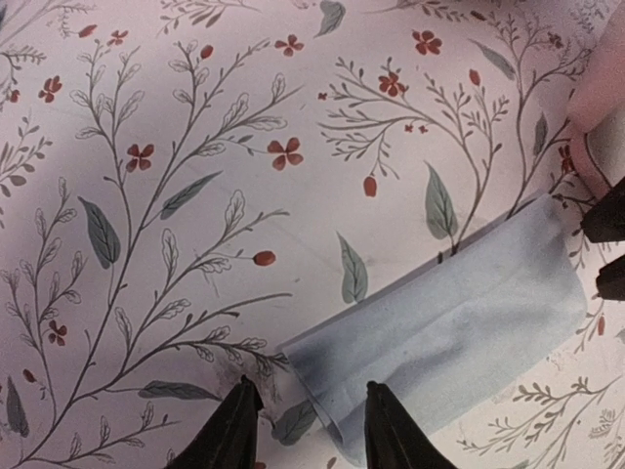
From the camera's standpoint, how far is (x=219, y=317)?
0.392 feet

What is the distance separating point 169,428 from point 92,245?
83 millimetres

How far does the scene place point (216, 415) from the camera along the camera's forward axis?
0.072 metres

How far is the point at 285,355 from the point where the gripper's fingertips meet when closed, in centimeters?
2.7

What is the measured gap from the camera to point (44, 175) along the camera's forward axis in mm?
123

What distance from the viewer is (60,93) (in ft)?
0.425

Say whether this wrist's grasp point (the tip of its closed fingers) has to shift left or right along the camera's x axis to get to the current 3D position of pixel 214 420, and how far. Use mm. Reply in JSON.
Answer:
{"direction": "left", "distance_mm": 23}

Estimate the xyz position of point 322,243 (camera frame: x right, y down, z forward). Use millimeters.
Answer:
(5, 5, 125)

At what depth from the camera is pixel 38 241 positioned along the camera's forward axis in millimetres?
119

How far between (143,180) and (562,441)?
24.2 cm

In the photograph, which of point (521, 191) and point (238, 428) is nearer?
point (238, 428)

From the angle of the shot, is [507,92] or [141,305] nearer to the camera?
[141,305]

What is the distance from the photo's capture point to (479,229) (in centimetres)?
12.9

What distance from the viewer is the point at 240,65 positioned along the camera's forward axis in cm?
13.4

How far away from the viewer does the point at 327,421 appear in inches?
4.54

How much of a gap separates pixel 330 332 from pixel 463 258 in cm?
6.2

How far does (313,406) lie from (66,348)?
0.360 feet

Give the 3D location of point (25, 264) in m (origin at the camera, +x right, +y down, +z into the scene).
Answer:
(-0.134, 0.016, 0.117)

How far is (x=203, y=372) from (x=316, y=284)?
0.056 meters

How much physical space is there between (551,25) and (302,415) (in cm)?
26.7

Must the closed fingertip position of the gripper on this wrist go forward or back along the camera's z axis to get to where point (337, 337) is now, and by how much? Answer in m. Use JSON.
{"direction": "forward", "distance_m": 0.027}

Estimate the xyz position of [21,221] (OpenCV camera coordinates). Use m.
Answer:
(-0.139, -0.004, 0.120)

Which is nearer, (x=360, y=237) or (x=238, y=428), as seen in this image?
(x=238, y=428)

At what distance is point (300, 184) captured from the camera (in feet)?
0.420

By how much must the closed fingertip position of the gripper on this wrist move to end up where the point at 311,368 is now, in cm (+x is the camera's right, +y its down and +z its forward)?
(0.0, 0.1, 2.5)

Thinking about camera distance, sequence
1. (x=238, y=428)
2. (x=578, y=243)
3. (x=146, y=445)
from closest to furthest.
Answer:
1. (x=238, y=428)
2. (x=146, y=445)
3. (x=578, y=243)

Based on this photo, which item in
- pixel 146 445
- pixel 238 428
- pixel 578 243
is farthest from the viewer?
pixel 578 243
